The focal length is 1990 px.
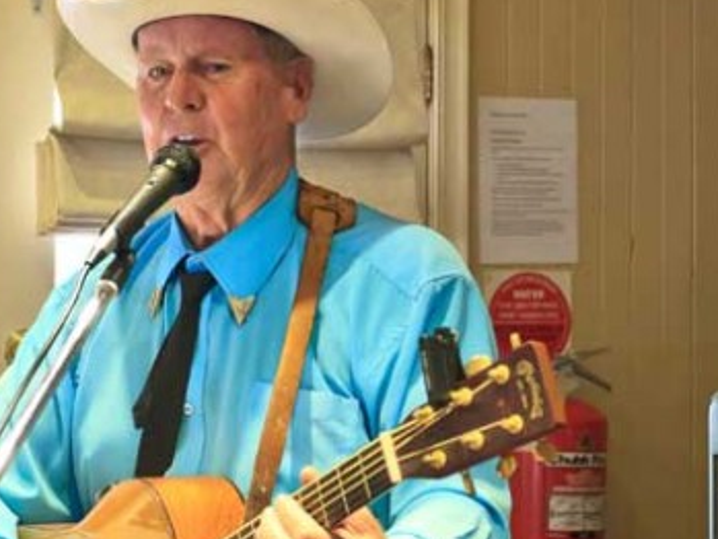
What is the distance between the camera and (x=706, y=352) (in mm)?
3638

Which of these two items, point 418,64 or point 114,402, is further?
point 418,64

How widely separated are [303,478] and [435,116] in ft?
5.59

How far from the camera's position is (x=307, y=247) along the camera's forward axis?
80.0 inches

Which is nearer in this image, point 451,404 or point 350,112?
point 451,404

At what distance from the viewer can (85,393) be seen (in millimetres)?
2153

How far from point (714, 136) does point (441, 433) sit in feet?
6.95

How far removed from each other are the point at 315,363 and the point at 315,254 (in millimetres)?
115

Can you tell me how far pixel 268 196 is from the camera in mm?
2073

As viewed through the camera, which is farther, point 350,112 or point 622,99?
point 622,99

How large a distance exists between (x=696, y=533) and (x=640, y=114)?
2.52 feet

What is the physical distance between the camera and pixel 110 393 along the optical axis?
2.13 metres

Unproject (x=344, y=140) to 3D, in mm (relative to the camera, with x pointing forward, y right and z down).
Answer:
(3273, -24, -210)

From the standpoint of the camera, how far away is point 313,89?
218cm

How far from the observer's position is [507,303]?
345 cm

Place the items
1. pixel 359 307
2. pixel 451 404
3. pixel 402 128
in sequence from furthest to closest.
pixel 402 128, pixel 359 307, pixel 451 404

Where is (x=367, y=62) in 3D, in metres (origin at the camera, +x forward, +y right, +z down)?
(2.16, 0.01, -0.22)

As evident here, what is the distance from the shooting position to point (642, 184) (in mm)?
3603

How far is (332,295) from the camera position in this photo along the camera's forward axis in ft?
6.56

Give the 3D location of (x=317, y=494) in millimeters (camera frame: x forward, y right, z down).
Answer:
(1736, -36, 197)

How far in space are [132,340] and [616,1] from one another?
1712mm

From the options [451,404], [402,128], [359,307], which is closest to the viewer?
[451,404]

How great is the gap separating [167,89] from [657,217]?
170cm
